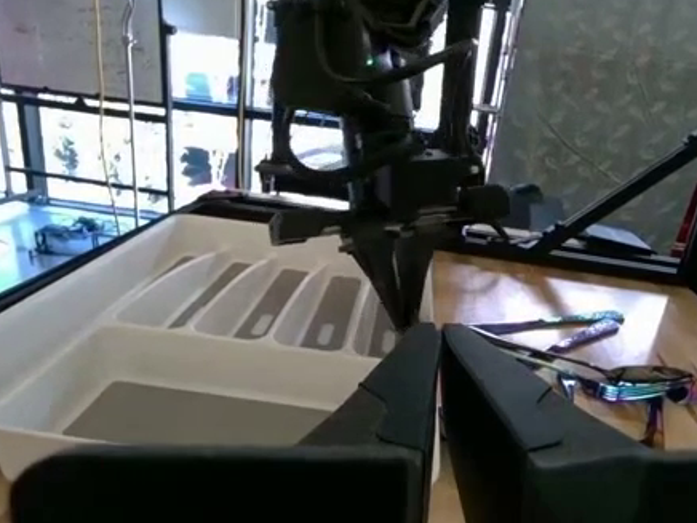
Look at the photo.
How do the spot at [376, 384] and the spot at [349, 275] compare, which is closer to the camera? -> The spot at [376, 384].
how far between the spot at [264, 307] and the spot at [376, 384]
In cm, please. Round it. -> Roughly 49 cm.
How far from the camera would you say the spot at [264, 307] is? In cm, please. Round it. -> Roughly 55 cm.
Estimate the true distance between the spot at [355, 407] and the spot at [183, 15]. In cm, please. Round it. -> Roughly 346 cm.
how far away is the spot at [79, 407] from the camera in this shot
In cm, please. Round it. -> Roughly 36 cm.
